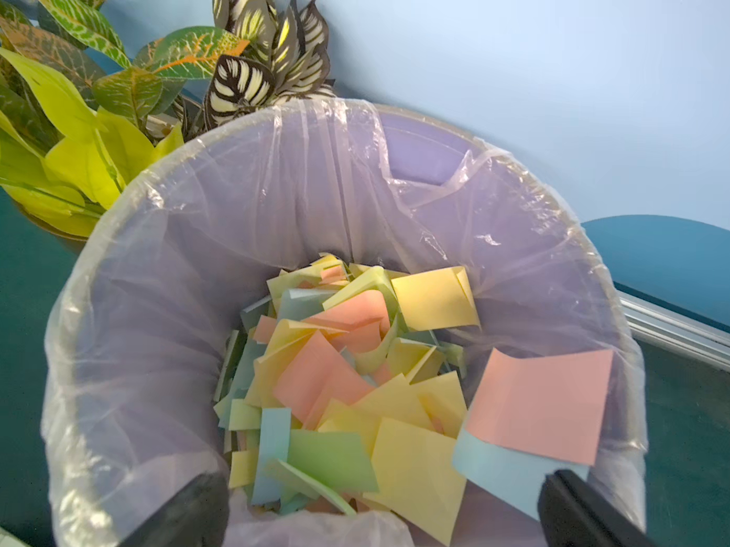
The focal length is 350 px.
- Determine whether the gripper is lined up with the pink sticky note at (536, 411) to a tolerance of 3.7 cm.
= no
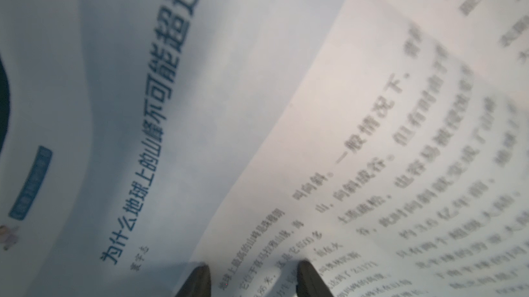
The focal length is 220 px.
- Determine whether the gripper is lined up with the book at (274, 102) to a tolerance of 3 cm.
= no
